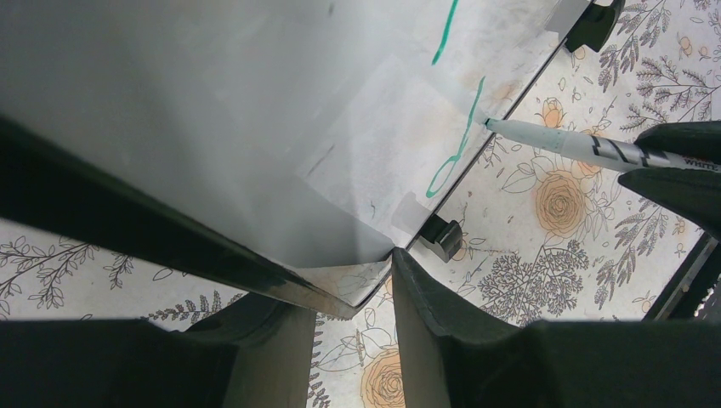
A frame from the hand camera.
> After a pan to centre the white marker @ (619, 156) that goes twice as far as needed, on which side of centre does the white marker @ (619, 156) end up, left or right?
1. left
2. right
1
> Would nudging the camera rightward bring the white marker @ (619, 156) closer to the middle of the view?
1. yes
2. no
1
